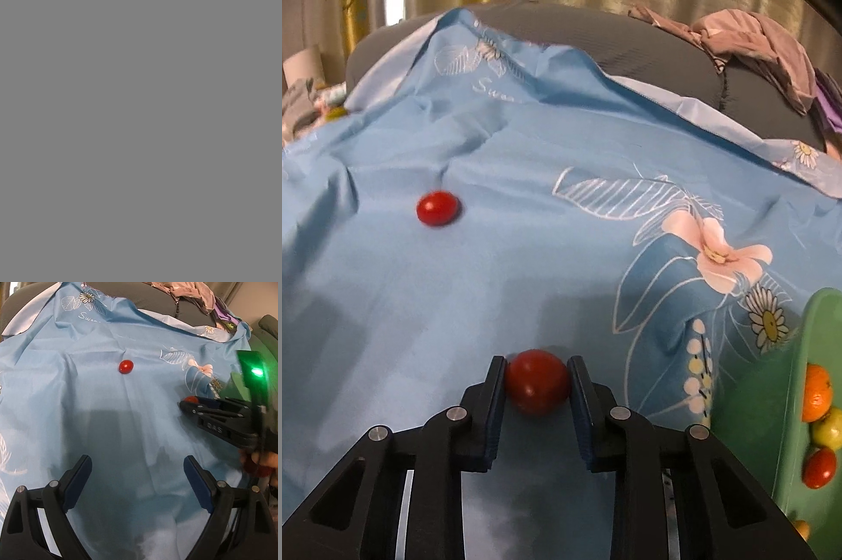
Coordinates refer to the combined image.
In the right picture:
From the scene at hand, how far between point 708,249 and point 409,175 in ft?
0.76

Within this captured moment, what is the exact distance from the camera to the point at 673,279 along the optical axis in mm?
135

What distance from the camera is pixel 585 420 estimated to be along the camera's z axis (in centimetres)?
7.6

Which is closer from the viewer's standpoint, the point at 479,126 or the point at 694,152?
the point at 479,126

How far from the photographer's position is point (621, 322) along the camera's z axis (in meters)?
0.15

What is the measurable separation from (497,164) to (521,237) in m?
0.06

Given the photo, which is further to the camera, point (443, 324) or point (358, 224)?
point (358, 224)

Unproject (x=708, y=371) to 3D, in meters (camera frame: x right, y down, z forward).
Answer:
(0.067, 0.040, 0.102)

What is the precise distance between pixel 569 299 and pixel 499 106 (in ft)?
0.99

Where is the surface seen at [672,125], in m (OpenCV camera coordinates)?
(0.184, -0.253, 0.354)

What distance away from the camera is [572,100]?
34.9 centimetres

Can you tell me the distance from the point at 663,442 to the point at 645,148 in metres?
0.31

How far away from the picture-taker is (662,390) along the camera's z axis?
10.9 centimetres

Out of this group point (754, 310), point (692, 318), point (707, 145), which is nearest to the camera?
point (692, 318)

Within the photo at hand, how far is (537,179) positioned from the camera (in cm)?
17.4

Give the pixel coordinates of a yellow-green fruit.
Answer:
(832, 429)

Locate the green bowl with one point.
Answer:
[753,396]

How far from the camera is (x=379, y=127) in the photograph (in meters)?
0.26

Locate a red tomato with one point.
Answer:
(820, 468)

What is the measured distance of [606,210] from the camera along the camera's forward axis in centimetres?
17.9
